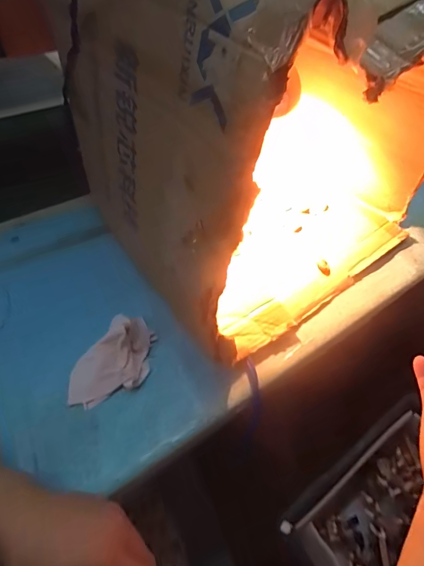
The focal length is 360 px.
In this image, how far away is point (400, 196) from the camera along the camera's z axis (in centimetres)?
56.2

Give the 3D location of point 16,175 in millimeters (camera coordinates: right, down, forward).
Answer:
(-461, -259, 842)

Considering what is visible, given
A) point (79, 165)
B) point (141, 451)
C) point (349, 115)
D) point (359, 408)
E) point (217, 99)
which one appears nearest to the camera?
point (217, 99)

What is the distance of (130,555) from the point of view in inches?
12.41

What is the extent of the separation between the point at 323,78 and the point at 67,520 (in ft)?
1.96

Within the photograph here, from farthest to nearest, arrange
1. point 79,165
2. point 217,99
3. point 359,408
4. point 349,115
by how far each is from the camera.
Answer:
point 79,165, point 359,408, point 349,115, point 217,99

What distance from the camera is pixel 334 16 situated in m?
0.19

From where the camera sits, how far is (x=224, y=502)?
0.61 m

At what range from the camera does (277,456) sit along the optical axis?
629 millimetres

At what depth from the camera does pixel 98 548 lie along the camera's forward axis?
1.004ft

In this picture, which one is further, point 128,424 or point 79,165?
point 79,165

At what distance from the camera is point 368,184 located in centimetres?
59.1

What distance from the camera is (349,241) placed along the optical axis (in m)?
0.59

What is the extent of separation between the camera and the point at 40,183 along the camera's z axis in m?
0.86

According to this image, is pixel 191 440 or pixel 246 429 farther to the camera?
pixel 246 429

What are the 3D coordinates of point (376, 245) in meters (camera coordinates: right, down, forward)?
(0.255, -0.061, 0.549)

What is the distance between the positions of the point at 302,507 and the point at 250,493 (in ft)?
0.26

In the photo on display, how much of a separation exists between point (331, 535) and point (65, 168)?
868 mm

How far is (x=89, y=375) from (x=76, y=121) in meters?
0.33

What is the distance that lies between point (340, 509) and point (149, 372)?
0.41 metres

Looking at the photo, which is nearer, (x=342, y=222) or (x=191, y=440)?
(x=191, y=440)

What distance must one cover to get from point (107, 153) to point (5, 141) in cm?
46.3

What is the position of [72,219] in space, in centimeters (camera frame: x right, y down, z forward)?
(-22.5, -10.7, 58.5)
